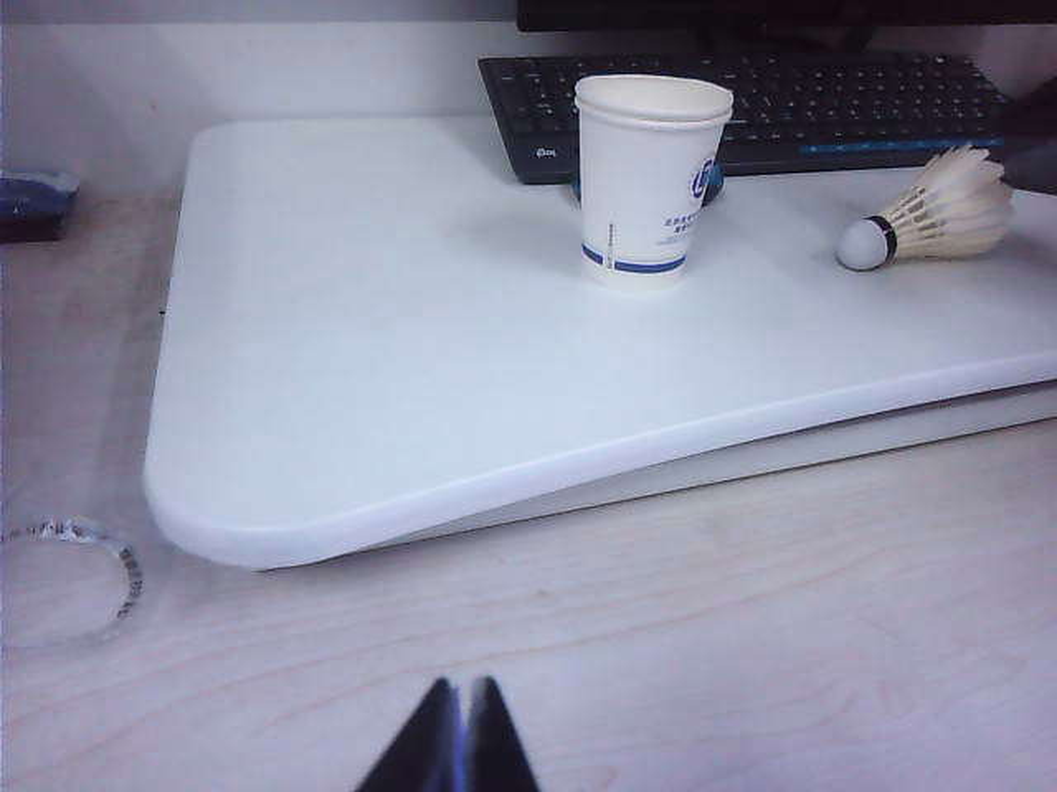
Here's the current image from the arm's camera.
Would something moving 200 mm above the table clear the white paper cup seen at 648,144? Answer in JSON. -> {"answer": true}
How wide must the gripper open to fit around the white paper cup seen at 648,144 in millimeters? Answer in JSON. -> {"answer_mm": 60}
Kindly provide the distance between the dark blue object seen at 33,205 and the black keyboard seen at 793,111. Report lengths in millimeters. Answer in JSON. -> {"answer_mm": 554}
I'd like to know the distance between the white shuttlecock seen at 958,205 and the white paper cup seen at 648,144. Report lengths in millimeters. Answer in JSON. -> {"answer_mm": 195}
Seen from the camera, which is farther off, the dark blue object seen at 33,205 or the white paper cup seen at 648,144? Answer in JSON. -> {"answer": "dark blue object"}
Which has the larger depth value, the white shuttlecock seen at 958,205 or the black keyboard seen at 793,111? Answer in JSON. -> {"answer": "black keyboard"}
